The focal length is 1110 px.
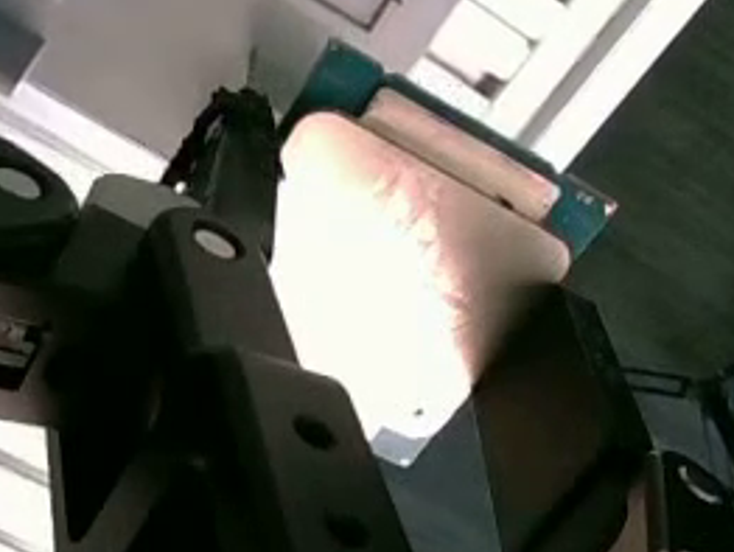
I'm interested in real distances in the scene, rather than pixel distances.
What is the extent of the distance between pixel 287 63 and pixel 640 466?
0.867ft

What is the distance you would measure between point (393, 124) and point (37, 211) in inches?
2.14

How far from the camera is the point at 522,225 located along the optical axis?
0.151 m

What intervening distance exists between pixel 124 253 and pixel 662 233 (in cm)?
130.5

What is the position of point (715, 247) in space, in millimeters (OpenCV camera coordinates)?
(426, -33, 1376)

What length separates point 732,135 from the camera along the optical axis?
1.298 m

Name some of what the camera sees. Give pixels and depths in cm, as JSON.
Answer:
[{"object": "cpu", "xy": [416, 219], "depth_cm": 15.0}]

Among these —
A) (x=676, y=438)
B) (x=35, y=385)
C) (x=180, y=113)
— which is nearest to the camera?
(x=35, y=385)

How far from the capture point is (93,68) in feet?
1.204

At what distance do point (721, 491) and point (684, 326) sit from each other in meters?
1.362

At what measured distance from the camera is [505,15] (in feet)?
1.215

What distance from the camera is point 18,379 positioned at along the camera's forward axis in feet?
0.354

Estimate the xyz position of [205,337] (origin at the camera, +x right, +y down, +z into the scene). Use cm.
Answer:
(-1.4, 0.5, 9.7)

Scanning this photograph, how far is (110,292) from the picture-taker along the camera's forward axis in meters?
0.107

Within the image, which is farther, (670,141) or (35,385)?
(670,141)

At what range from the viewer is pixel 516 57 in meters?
0.378

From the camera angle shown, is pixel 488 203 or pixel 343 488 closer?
pixel 343 488

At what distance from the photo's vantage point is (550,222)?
15.2cm
